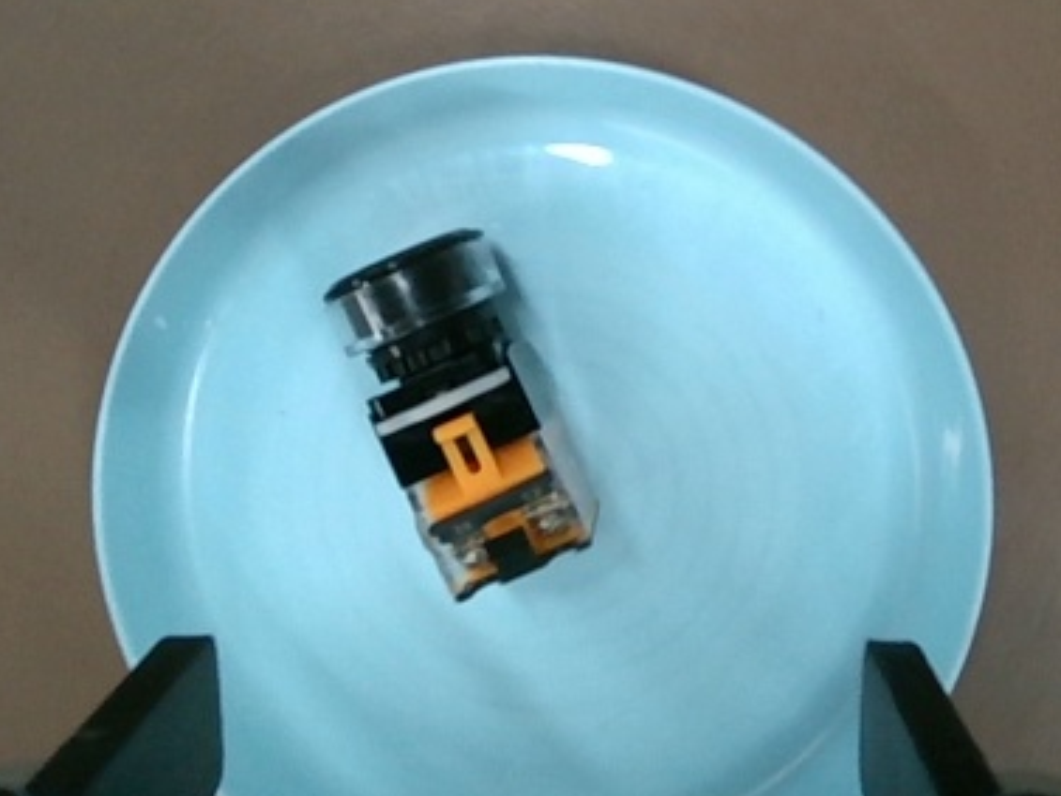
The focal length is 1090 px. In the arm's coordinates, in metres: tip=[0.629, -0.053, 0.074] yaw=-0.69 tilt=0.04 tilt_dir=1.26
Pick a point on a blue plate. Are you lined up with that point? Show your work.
Blue plate: at (826, 307)
Going straight down, the gripper lands at: (568, 551)
Gap right in the picture ≈ 0.056 m
Gap up in the picture ≈ 0.053 m
Picture right, in the arm's axes = (cos(yaw), sin(yaw)) = (cos(-0.69), sin(-0.69)) = (0.771, -0.637)
Picture up, in the arm's axes = (-sin(yaw), cos(yaw)) = (0.637, 0.771)
Move = gap right · picture right + gap up · picture up = 0.056 · (0.771, -0.637) + 0.053 · (0.637, 0.771) = (0.077, 0.005) m
Target = tip + move = (0.629, -0.053) + (0.077, 0.005) = (0.706, -0.048) m
Length of the move = √(0.077² + 0.005²) = 0.077 m
Lined up (within 0.02 m)? 0.077 ≥ 0.02, so no
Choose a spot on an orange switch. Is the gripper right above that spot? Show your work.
Orange switch: at (462, 428)
Going straight down, the gripper lands at: (568, 551)
Gap right in the picture ≈ -0.017 m
Gap up in the picture ≈ 0.034 m
Picture right, in the arm's axes = (cos(yaw), sin(yaw)) = (cos(-0.69), sin(-0.69)) = (0.771, -0.637)
Picture up, in the arm's axes = (-sin(yaw), cos(yaw)) = (0.637, 0.771)
Move = gap right · picture right + gap up · picture up = -0.017 · (0.771, -0.637) + 0.034 · (0.637, 0.771) = (0.009, 0.037) m
Target = tip + move = (0.629, -0.053) + (0.009, 0.037) = (0.638, -0.016) m
Length of the move = √(0.009² + 0.037²) = 0.038 m
Lined up (within 0.02 m)? 0.038 ≥ 0.02, so no
